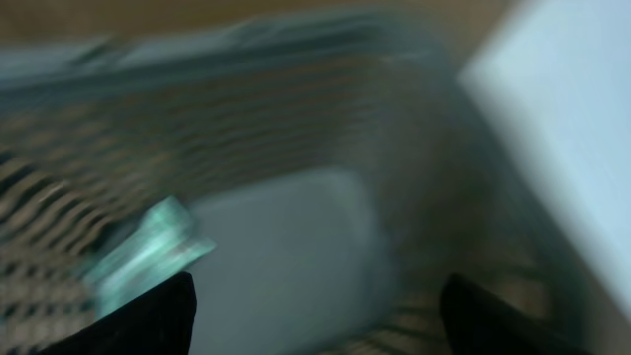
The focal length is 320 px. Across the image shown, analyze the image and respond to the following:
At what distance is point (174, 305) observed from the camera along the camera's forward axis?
8.2cm

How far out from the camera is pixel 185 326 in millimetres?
90

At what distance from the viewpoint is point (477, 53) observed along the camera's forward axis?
51.0 centimetres

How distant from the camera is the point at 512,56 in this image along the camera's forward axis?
0.469m

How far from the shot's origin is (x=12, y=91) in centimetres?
18.4

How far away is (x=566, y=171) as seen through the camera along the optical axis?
16.91 inches

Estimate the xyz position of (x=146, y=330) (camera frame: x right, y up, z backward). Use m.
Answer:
(-0.038, -0.034, -0.070)

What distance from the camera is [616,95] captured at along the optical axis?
41.2cm

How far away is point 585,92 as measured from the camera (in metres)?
0.423

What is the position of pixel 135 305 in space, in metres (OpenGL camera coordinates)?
(-0.041, -0.028, -0.071)

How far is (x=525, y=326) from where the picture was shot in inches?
2.46

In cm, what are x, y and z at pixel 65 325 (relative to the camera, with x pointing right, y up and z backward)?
(-23.4, -13.7, -29.4)
